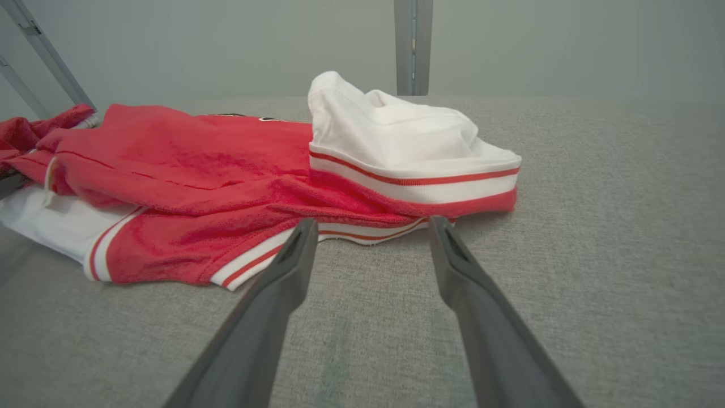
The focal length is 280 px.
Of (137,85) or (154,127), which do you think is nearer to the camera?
(154,127)

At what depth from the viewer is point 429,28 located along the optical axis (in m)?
0.570

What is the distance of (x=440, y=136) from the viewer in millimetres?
163

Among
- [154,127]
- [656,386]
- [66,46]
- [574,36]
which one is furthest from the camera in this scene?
[66,46]

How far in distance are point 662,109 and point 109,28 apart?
109.4 cm

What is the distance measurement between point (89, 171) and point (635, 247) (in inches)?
13.83

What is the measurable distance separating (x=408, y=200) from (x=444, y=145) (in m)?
0.039

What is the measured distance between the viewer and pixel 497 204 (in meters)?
0.165

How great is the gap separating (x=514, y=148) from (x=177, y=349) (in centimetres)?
27.5

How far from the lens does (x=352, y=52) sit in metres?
0.627

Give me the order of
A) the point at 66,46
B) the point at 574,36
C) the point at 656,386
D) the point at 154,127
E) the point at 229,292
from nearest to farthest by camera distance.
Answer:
1. the point at 656,386
2. the point at 229,292
3. the point at 154,127
4. the point at 574,36
5. the point at 66,46

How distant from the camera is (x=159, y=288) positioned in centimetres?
16.9

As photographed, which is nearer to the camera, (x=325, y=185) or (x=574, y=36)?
(x=325, y=185)

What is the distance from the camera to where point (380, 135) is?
0.549 ft

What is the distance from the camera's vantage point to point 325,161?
0.560 ft

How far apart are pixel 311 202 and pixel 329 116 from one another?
5.4 cm

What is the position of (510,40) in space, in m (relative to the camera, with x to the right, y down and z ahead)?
(0.297, -0.324, 0.551)

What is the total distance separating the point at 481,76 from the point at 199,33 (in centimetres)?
66.4

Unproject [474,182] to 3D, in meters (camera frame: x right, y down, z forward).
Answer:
(0.065, -0.011, 0.161)

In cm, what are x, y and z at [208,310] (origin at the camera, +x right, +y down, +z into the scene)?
(-8.7, 6.1, 15.6)

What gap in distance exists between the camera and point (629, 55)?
1.702 ft

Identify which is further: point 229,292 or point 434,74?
point 434,74

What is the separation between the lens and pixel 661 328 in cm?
12.6
